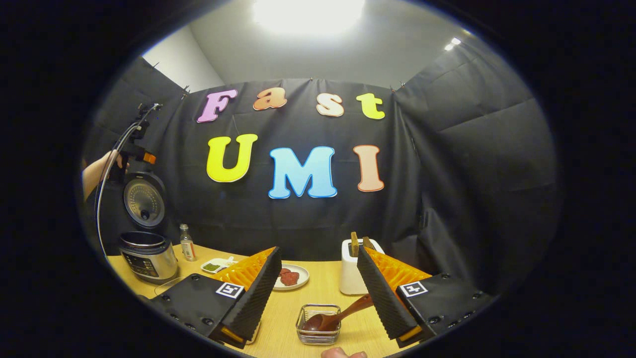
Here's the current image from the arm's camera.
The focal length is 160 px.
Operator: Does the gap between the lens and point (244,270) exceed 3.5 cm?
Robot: yes
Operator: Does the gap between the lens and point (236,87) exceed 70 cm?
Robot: yes
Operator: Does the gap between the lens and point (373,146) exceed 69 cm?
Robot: yes
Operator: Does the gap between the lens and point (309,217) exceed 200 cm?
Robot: no
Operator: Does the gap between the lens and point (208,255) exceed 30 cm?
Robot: yes
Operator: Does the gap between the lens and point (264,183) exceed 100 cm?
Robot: no
